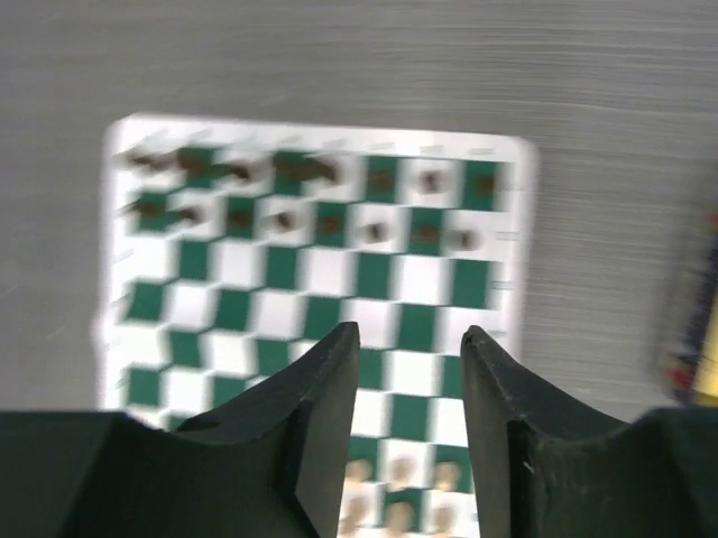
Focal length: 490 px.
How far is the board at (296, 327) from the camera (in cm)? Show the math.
Real span ≈ 34.4 cm
Opposite edges: (98, 316), (518, 341)
Span in pixels = √((518 − 98)² + (341 − 316)²) = 421 px
Depth = focal length × real span / span in pixels = 490 × 34.4 / 421 = 40.0 cm
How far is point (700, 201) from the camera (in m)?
0.351
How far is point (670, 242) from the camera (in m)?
0.355
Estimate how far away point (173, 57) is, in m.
0.385
